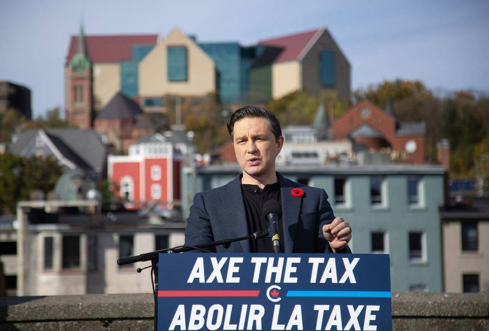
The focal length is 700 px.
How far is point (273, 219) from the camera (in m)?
3.77
